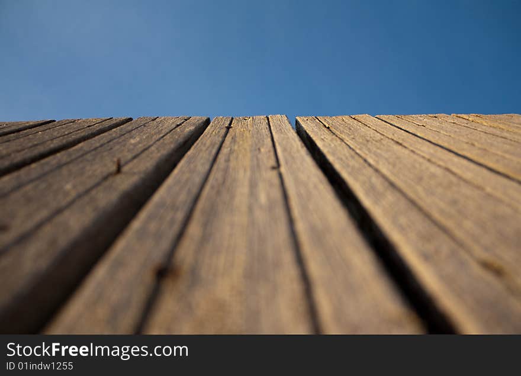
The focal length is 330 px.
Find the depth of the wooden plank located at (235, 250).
I'd estimate 0.190 m.
